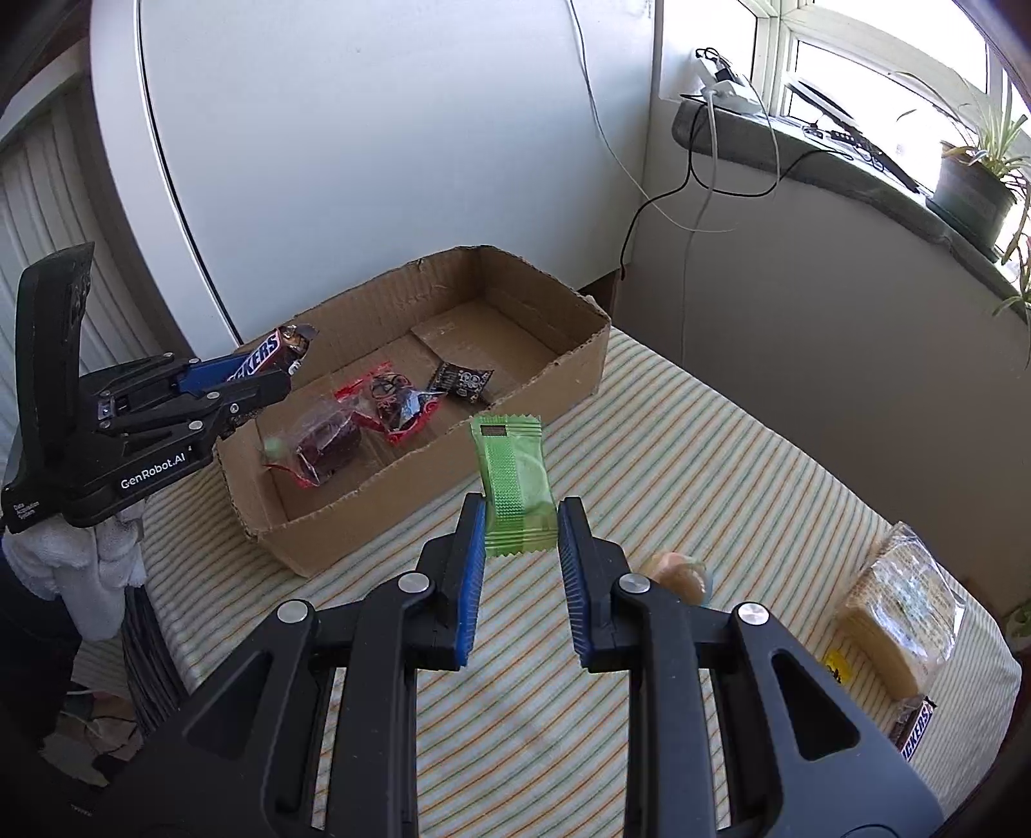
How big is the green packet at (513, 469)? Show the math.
Physical size ≈ 4.7 cm
Endpoints: (507, 416), (523, 551)
Size in pixels = √((523 − 507)² + (551 − 416)²) = 136 px
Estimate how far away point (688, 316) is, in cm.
60.4
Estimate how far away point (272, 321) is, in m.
0.302
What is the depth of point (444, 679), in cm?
16.7
